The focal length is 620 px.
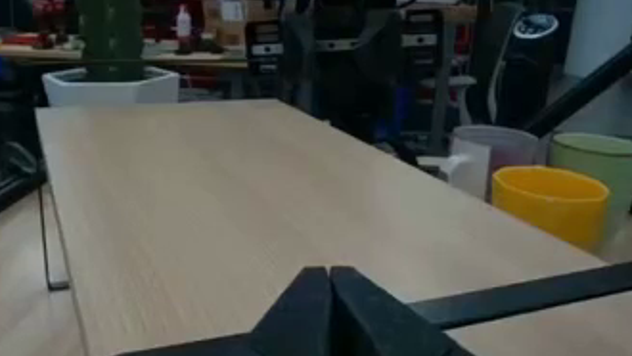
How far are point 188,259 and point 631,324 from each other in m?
0.13

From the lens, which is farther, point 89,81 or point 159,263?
point 89,81

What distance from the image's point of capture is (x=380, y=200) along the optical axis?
27.8cm

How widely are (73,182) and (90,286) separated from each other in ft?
0.35

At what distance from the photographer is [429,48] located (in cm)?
59.5

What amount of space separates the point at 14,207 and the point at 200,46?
2.50 metres

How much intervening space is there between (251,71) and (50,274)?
0.865 ft

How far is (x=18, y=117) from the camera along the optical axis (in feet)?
8.64

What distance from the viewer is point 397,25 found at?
0.57m

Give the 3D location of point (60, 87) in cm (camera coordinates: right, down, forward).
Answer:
(-25.2, -8.9, 59.8)

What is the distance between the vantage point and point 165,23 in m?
3.38

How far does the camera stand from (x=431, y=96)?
3178 mm

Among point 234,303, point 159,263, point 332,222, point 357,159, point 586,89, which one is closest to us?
point 234,303

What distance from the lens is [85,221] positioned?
0.23 metres

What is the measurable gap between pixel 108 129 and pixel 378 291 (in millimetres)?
320

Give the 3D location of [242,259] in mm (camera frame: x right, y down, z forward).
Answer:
(-25, 27, 204)

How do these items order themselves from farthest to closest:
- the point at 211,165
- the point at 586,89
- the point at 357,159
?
the point at 586,89, the point at 357,159, the point at 211,165

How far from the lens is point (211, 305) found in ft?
0.56

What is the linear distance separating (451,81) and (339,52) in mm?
2669

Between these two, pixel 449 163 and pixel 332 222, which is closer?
pixel 332 222

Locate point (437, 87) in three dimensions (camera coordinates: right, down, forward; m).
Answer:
(0.592, -0.445, 3.099)

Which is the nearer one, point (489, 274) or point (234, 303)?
point (234, 303)

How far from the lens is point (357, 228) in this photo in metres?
0.24
